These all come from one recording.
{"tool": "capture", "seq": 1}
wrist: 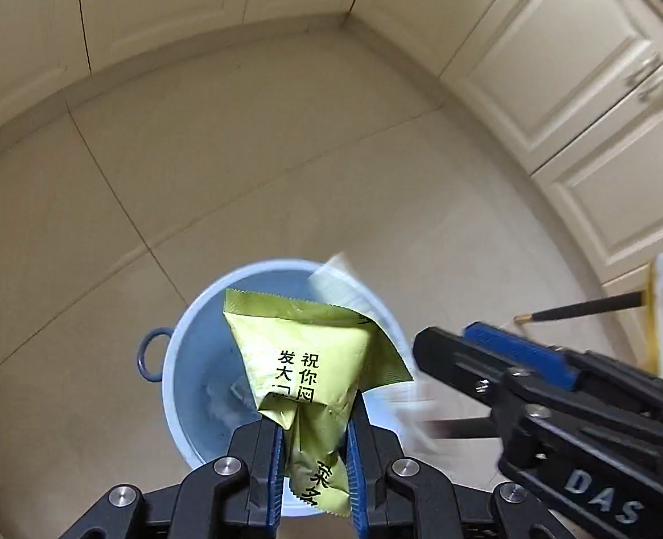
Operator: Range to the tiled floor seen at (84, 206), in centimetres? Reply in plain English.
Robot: From where the picture was taken, the tiled floor seen at (84, 206) is about 63.6 cm away.
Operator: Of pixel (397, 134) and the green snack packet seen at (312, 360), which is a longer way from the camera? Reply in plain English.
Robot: Between pixel (397, 134) and the green snack packet seen at (312, 360), the object deeper in the scene is pixel (397, 134).
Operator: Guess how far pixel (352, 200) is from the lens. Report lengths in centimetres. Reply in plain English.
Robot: The camera sees pixel (352, 200) at a depth of 85.2 cm.
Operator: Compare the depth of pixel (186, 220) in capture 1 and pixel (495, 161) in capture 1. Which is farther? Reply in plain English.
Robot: Between pixel (186, 220) in capture 1 and pixel (495, 161) in capture 1, the greater distance from the camera belongs to pixel (495, 161) in capture 1.
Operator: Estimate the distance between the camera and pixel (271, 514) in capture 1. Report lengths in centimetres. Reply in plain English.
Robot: The depth of pixel (271, 514) in capture 1 is 6.5 cm.
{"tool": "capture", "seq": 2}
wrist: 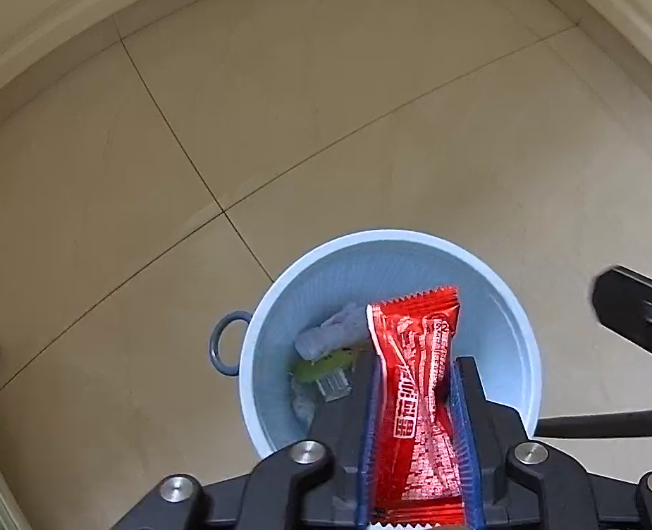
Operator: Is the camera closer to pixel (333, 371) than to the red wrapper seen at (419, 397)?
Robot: No
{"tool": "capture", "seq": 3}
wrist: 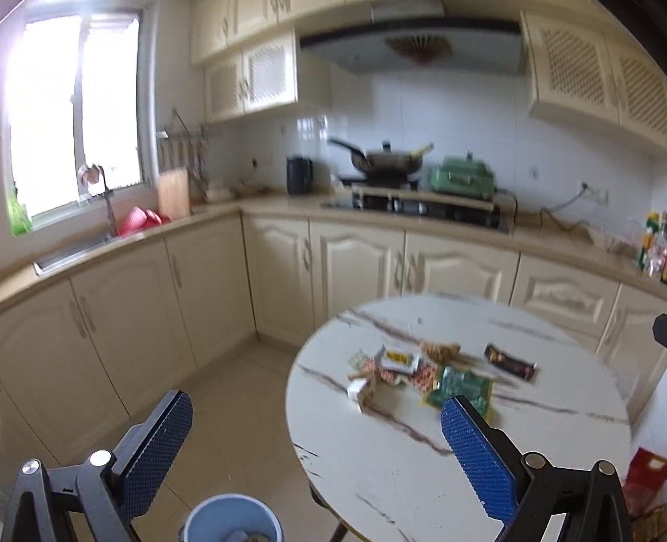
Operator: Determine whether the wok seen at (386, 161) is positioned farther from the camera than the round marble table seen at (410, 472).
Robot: Yes
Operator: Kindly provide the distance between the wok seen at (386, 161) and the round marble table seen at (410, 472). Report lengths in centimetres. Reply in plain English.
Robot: Measured point to point, the wok seen at (386, 161) and the round marble table seen at (410, 472) are 112.6 cm apart.
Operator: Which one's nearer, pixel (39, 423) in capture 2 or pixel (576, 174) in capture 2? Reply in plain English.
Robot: The nearer to the camera, of pixel (39, 423) in capture 2 and pixel (576, 174) in capture 2, is pixel (39, 423) in capture 2.
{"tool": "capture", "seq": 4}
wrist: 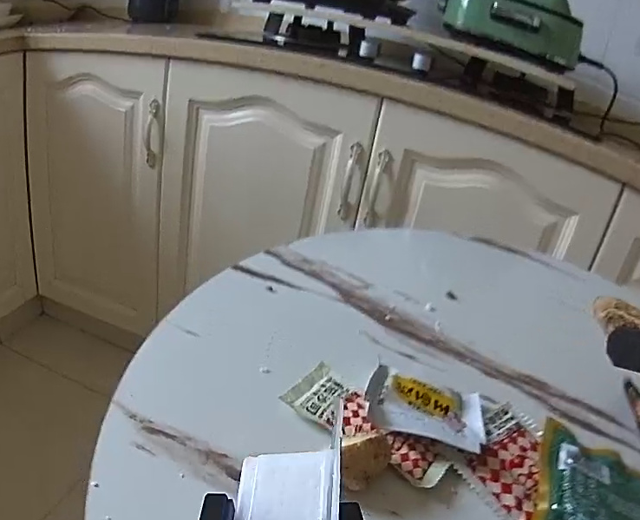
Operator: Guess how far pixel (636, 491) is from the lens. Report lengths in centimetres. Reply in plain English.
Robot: Pixel (636, 491) is at a depth of 27.3 cm.
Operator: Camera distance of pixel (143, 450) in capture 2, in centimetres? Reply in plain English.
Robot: The camera is separated from pixel (143, 450) in capture 2 by 62.0 cm.
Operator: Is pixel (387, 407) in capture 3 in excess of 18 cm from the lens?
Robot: Yes
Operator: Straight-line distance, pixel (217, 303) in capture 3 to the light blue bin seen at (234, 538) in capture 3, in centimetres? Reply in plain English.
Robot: A string stretched from pixel (217, 303) in capture 3 to the light blue bin seen at (234, 538) in capture 3 would measure 100.9 cm.
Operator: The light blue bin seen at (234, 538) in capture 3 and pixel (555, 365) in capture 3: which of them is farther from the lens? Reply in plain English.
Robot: Of the pair the light blue bin seen at (234, 538) in capture 3 and pixel (555, 365) in capture 3, the one farther out is the light blue bin seen at (234, 538) in capture 3.
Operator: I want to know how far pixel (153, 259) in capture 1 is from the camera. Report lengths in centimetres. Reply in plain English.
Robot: The z-distance from the camera to pixel (153, 259) in capture 1 is 65.3 cm.
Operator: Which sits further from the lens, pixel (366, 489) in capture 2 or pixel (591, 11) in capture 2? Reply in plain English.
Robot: Comparing pixel (591, 11) in capture 2 with pixel (366, 489) in capture 2, the object at greater depth is pixel (591, 11) in capture 2.
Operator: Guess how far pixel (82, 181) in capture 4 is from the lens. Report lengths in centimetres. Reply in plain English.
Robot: Pixel (82, 181) in capture 4 is at a depth of 115.7 cm.
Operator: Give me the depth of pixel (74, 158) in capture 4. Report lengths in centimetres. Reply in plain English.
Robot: The camera's distance to pixel (74, 158) in capture 4 comes out to 113.7 cm.
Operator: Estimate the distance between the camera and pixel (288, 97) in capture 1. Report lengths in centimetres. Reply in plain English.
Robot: Seen from the camera, pixel (288, 97) in capture 1 lies at a depth of 92.5 cm.
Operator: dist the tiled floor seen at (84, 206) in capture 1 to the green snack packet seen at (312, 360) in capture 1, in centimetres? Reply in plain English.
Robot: The tiled floor seen at (84, 206) in capture 1 and the green snack packet seen at (312, 360) in capture 1 sit about 75.1 cm from each other.
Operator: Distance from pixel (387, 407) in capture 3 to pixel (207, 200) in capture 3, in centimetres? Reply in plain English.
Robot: Between pixel (207, 200) in capture 3 and pixel (387, 407) in capture 3, the distance is 169.1 cm.
